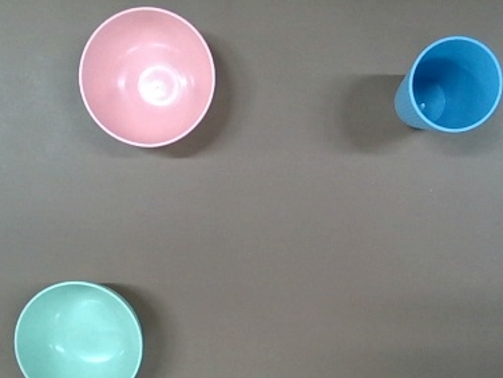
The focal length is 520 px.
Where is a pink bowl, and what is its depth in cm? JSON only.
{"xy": [147, 66], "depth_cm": 54.9}
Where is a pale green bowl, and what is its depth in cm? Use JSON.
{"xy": [79, 338], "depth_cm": 58.1}
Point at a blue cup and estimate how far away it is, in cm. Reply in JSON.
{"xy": [451, 93], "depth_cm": 53.9}
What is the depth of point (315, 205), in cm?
57.1
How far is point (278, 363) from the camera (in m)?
0.588
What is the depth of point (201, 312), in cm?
58.5
